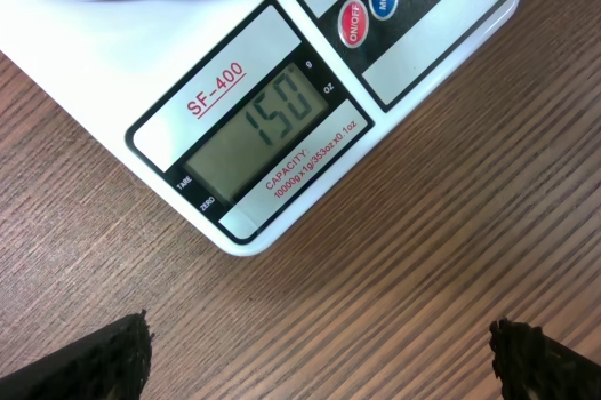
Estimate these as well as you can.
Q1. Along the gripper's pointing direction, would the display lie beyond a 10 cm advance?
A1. No

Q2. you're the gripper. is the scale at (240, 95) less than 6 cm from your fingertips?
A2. No

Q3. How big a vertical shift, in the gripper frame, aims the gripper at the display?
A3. In the end effector frame, the vertical misalignment between the approach axis and the display is 4.1 cm up.

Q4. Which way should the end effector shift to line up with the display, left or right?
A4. To bring the tool in line with the display, nudge it left.

